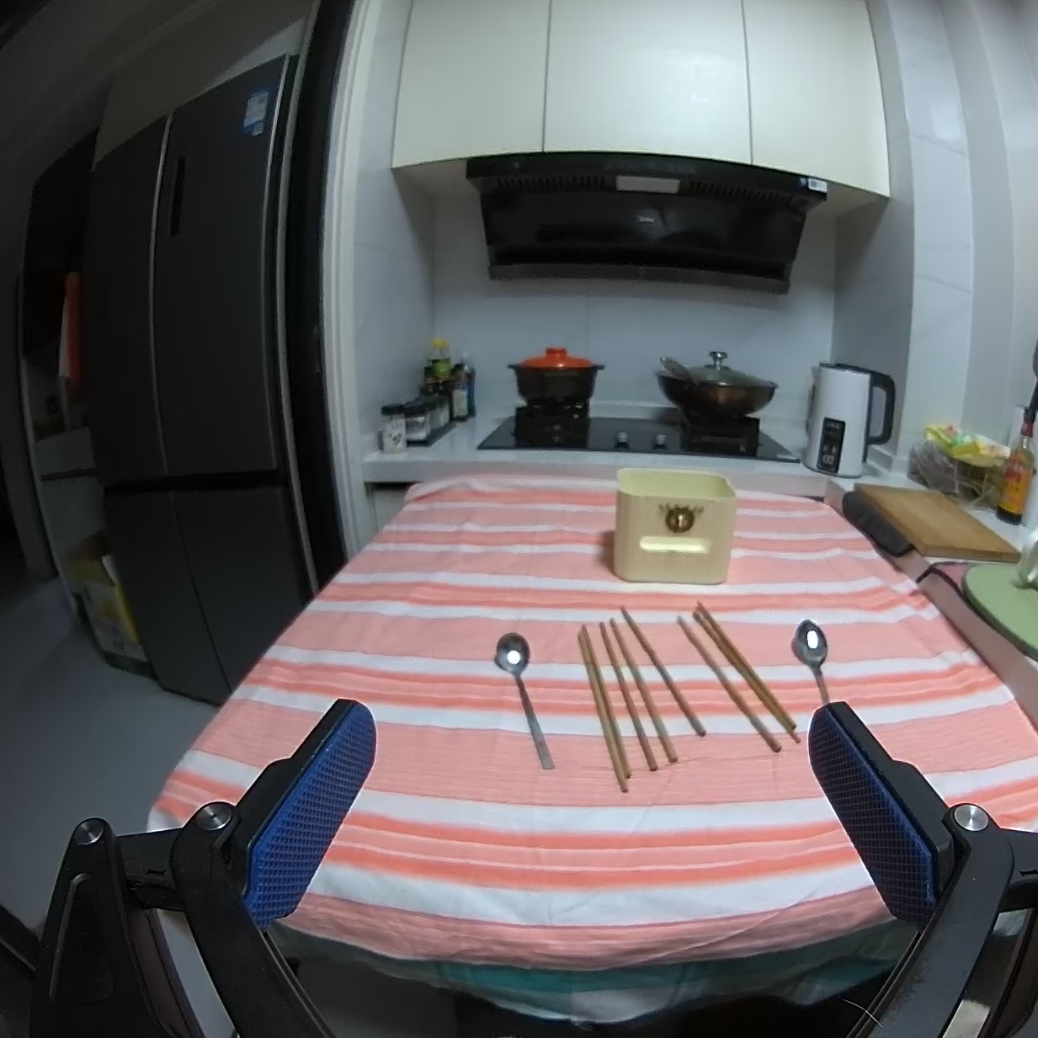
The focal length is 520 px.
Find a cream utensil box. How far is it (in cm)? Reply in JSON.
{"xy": [675, 519], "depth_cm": 66.7}
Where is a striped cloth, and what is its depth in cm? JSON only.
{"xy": [483, 871], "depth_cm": 30.3}
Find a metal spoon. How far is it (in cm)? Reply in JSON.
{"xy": [511, 652], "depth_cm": 52.4}
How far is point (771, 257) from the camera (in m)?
1.219
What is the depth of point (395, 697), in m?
0.472
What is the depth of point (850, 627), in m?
0.596
